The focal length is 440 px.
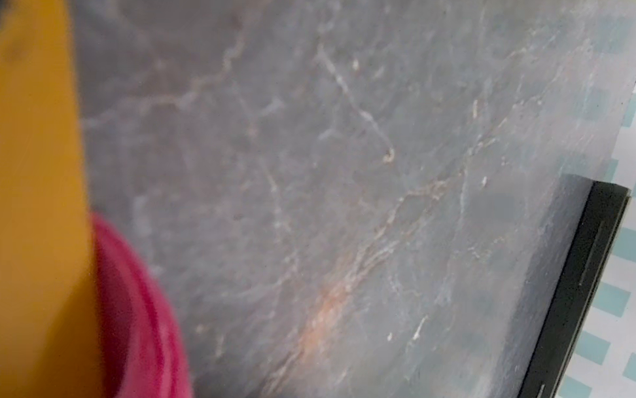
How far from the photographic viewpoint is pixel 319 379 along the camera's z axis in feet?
0.292

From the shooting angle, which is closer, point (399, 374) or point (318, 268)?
point (318, 268)

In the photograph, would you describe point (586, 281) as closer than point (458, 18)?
No

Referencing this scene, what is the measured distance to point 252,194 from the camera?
61 millimetres

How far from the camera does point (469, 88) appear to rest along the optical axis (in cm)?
10.9

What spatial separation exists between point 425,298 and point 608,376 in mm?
490

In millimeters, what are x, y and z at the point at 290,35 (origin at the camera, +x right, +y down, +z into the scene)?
(-4, -20, 59)

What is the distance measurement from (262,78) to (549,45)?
131 mm

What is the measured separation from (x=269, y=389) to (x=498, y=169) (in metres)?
0.106

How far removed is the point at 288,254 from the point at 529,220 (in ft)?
0.558

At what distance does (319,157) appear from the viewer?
0.070 m

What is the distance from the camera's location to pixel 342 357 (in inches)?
3.72

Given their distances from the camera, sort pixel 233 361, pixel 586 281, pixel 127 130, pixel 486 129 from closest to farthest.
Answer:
pixel 127 130
pixel 233 361
pixel 486 129
pixel 586 281

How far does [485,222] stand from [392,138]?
0.080 meters

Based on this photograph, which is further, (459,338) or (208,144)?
(459,338)

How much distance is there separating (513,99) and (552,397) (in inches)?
13.68

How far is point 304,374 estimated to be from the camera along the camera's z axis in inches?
3.30

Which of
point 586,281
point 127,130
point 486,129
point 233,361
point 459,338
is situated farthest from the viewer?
point 586,281

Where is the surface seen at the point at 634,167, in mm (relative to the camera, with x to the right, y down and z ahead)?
(312, -27, 440)

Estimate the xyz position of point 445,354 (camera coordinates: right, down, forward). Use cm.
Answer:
(4.8, 5.4, 16.0)

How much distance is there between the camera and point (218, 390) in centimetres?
6.5

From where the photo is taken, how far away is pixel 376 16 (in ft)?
0.237

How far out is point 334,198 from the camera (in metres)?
0.076
